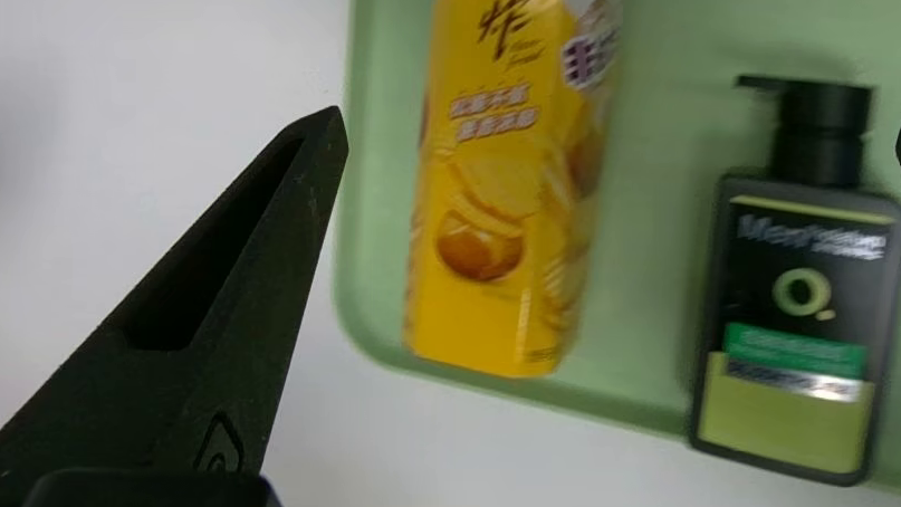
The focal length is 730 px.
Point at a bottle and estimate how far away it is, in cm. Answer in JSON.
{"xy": [806, 258], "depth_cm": 24.0}
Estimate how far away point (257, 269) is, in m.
0.084
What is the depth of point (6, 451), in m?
0.062
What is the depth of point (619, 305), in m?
0.300
